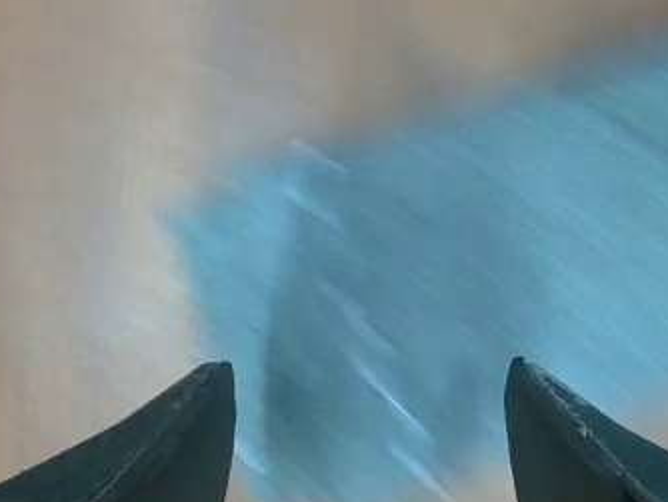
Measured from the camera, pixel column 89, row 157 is 8.2 inches away.
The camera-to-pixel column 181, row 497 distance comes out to 4.2 inches.
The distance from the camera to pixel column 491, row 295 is 8.1 inches.
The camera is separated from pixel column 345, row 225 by 8.1 inches.
